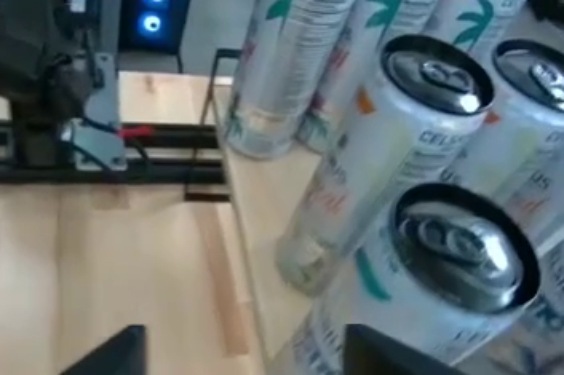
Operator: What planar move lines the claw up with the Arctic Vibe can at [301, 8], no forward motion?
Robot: right 4.3 centimeters / up 8.8 centimeters
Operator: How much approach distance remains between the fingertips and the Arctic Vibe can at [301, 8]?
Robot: 23.5 centimeters
